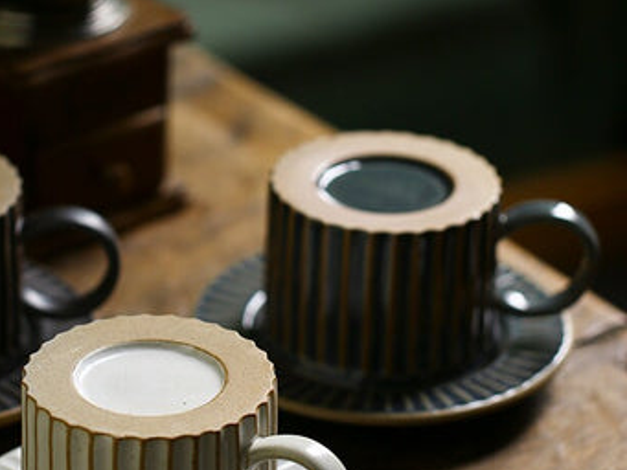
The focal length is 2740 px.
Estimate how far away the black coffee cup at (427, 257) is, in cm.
109.6
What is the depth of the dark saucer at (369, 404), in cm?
110.3
